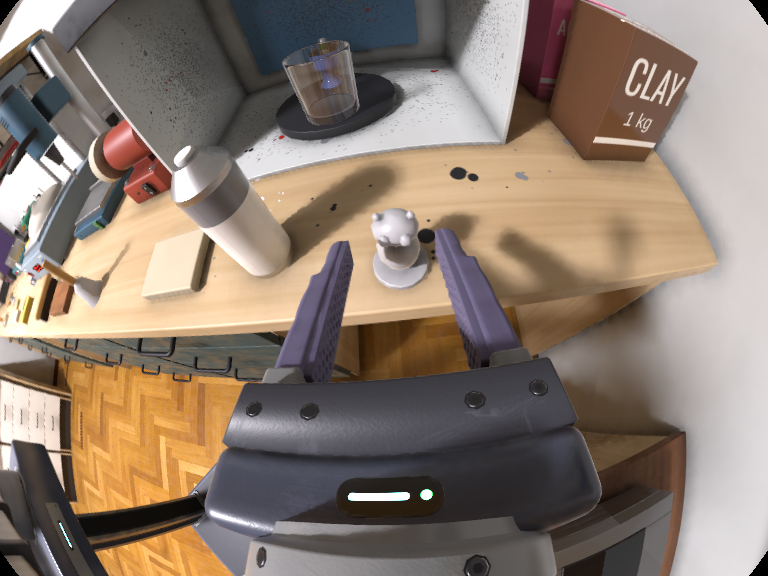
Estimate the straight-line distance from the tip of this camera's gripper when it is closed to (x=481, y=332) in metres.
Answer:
0.093

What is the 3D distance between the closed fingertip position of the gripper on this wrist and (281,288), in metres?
0.129

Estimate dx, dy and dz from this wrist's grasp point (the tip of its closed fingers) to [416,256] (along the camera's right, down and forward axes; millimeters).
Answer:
(19, 1, 43)

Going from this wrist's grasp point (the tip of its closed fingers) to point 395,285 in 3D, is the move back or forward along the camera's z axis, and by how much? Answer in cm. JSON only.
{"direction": "forward", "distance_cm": 5.9}

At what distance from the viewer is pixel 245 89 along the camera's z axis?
421 millimetres

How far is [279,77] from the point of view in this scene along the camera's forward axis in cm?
41.4

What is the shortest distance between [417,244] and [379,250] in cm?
2.8

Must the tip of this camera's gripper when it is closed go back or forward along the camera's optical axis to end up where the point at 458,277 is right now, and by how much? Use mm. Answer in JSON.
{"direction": "back", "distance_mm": 52}

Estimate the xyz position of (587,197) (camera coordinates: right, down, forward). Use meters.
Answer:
(0.227, -0.101, 0.244)

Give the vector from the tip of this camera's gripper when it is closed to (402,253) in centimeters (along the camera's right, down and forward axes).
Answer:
(0.8, 0.0, 3.1)

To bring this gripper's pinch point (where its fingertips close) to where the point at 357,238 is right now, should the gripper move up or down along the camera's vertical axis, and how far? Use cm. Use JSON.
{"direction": "up", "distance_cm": 2.1}

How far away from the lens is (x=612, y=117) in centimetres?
19.9

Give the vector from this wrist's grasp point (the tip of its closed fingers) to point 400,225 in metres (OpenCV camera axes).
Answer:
(0.005, -0.016, 0.010)

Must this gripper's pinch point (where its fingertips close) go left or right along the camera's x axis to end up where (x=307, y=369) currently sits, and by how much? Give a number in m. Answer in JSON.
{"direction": "left", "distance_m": 0.030}

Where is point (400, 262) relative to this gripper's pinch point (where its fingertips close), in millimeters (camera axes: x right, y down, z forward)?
(7, 6, 39)

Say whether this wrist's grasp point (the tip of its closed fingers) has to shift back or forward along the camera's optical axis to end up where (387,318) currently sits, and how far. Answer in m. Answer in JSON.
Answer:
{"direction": "forward", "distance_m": 0.074}

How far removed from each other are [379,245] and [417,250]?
2.8 cm

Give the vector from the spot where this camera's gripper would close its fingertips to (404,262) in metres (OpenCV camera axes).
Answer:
(0.010, 0.006, 0.040)

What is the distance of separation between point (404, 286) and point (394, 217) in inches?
2.59

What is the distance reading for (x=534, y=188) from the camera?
255mm
